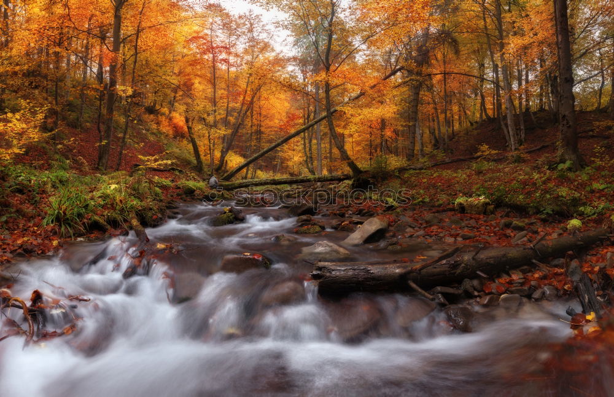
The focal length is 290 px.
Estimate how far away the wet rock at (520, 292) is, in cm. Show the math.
Endpoints: (507, 289), (531, 292)
True span ≈ 29.6 cm
Span in the image = √((531 - 507)² + (292 - 289)²) = 24 px
Depth = focal length · true span / span in the image = 290 · 29.6 / 24 = 357.7 cm
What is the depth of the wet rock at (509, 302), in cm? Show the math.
Endpoints: (499, 301), (522, 301)
True span ≈ 27.6 cm
Span in the image = 522 - 499 = 23 px
Depth = focal length · true span / span in the image = 290 · 27.6 / 23 = 348.0 cm
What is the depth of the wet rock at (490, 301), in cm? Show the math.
Endpoints: (479, 302), (499, 299)
True span ≈ 25.4 cm
Span in the image = √((499 - 479)² + (302 - 299)²) = 20 px
Depth = focal length · true span / span in the image = 290 · 25.4 / 20 = 368.3 cm
